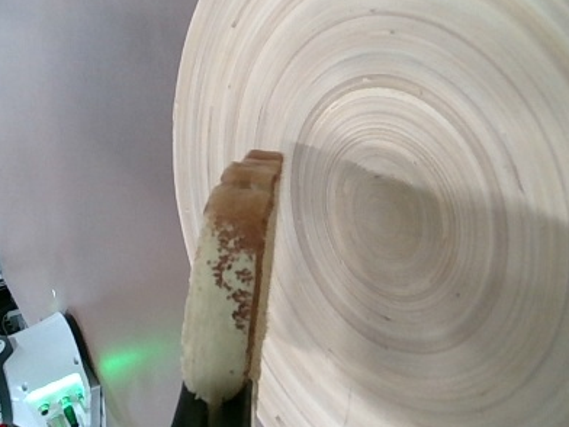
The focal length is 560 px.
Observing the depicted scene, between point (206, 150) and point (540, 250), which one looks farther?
point (206, 150)

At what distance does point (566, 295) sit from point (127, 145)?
0.425m

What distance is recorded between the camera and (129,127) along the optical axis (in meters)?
0.515

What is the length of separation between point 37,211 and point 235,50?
0.722 meters

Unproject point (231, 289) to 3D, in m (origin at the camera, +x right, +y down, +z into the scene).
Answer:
(-0.014, 0.020, 0.148)

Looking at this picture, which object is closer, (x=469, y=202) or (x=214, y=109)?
(x=469, y=202)

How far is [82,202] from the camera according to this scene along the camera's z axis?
2.263 feet

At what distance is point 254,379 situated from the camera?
0.164m

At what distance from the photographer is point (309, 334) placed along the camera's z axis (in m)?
0.321

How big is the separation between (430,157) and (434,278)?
5.6 centimetres

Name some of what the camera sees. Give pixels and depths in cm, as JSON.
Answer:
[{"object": "plate", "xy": [484, 217], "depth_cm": 22.7}, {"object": "toast", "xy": [230, 275], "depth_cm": 14.9}]

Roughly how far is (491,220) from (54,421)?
78.1 cm

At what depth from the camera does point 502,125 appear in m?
0.206

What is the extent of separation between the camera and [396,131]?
25.1cm

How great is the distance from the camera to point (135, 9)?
1.497 feet

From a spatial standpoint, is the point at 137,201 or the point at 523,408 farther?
the point at 137,201

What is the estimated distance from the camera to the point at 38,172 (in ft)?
2.758

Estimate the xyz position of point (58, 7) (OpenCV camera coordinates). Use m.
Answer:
(-0.254, -0.231, 0.612)
